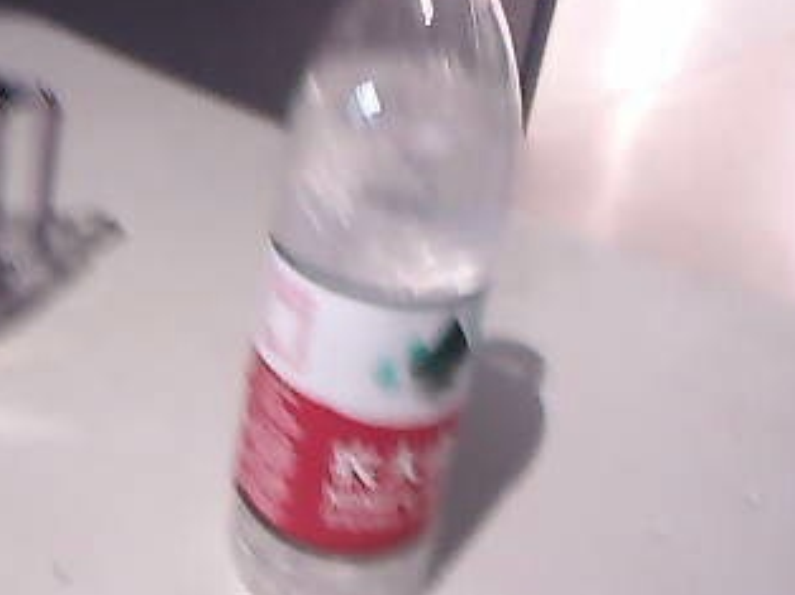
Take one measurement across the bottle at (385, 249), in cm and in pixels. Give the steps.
True size ~ 5.8 cm
Edges: (272, 231), (489, 267)
Size in the image = sqrt((489 - 272)**2 + (267 - 231)**2) = 220 px
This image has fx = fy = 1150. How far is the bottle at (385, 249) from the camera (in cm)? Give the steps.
Distance from the camera = focal length * true size / size in the image = 1150 * 5.8 / 220 = 30.3 cm
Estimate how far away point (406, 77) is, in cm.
28.5
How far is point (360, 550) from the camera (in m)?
0.33
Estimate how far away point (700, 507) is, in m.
0.43
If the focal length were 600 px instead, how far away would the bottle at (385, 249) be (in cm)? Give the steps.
Distance from the camera = focal length * true size / size in the image = 600 * 5.8 / 220 = 15.8 cm
